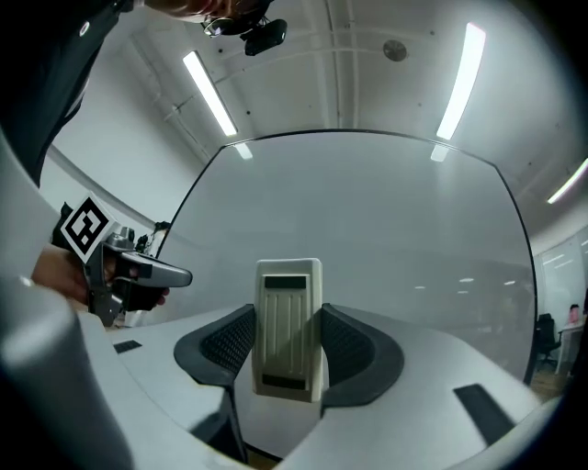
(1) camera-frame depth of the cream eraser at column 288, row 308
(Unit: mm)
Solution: 94 millimeters.
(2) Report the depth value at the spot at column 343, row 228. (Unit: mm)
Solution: 263 millimeters.
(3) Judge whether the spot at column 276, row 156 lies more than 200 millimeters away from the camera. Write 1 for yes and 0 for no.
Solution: 1
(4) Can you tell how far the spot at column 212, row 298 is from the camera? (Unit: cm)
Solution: 26.3 centimeters.
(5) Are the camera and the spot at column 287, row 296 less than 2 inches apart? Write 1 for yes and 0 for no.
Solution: 0
